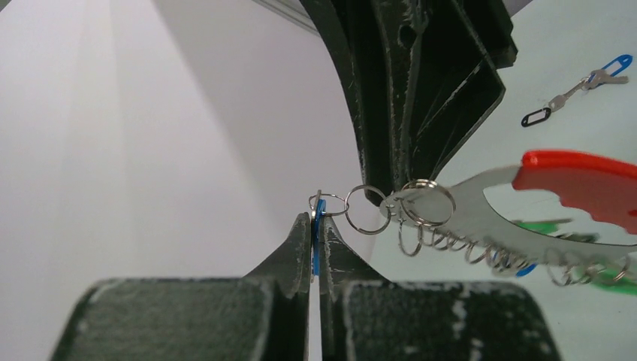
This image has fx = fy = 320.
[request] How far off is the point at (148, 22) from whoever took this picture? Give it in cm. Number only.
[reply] 73.5
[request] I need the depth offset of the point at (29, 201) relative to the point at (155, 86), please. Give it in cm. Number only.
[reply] -13.2
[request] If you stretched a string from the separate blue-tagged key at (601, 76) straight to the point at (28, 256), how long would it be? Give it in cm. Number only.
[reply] 93.4
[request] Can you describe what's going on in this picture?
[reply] A dark gripper is seen up close, with its tips at a cluster of thin metal rings and a bit of blue. Next to it is a metal tool with a red grip and more rings hanging along its edge. Behind that, tagged keys and some blurry green items rest on a pale surface.
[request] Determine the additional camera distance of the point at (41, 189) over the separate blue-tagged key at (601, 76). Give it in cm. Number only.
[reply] 16.5
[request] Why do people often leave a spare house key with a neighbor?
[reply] It lets them get back in if they lose their own key or lock themselves out.
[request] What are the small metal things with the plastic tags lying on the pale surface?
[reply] Keys
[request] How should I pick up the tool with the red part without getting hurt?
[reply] Hold it by the red grip and keep your fingers away from its metal edge.
